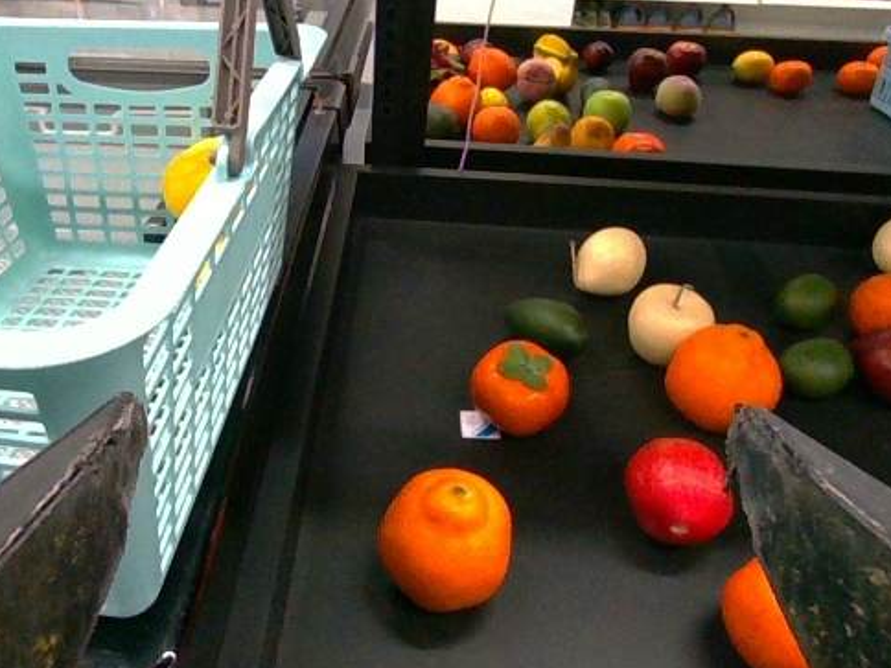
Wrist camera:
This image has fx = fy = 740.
Width across the orange at (442, 541), please. Answer in cm. Digits only. -> 8.9
Compute the depth of the yellow fruit at (185, 173) in camera coordinates. Answer in cm. Digits only. -> 50.2
